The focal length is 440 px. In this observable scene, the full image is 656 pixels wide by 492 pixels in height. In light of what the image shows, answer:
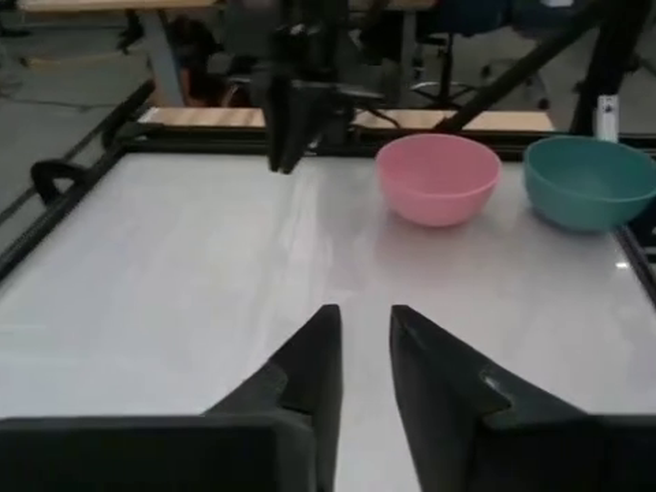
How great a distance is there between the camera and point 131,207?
0.636m

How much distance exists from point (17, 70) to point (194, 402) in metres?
4.577

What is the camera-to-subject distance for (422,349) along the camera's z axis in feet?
0.262

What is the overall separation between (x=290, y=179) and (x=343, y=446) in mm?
418

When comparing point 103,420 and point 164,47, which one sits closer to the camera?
point 103,420

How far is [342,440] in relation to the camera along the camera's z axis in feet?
1.176

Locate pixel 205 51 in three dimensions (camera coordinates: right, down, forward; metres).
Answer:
(-0.704, -1.119, 2.532)

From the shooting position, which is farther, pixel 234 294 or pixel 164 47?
pixel 164 47

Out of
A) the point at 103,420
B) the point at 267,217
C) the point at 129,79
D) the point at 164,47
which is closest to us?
the point at 103,420

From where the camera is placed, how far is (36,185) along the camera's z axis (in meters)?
0.669

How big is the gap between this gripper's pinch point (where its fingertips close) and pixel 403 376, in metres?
0.022

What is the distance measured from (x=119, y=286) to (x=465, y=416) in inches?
20.50

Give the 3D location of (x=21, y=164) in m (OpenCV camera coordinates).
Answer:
(-1.771, -0.469, 2.513)

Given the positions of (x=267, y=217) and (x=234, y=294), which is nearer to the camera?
(x=234, y=294)

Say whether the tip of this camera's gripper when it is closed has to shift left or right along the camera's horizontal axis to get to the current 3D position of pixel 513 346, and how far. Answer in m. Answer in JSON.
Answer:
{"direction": "right", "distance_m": 0.167}

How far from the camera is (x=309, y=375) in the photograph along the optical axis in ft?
0.230

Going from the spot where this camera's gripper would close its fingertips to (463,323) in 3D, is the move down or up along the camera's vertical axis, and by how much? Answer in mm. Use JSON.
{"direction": "down", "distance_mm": 58}

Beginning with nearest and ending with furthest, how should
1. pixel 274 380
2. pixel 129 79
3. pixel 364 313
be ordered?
pixel 274 380 < pixel 364 313 < pixel 129 79

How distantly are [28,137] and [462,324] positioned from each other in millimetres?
3203

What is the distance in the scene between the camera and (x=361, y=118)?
79.2 centimetres

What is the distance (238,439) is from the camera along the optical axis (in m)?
0.035

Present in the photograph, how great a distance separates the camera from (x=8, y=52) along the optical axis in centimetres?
408.9

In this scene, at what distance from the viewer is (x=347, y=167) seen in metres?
0.688

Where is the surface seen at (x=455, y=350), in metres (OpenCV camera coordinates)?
(0.023, 0.019, 0.080)

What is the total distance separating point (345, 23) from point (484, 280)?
0.983 ft

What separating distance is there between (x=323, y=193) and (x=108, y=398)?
375 millimetres

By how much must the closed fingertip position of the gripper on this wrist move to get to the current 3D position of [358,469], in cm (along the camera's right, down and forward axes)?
(1.5, 15.3, 23.0)
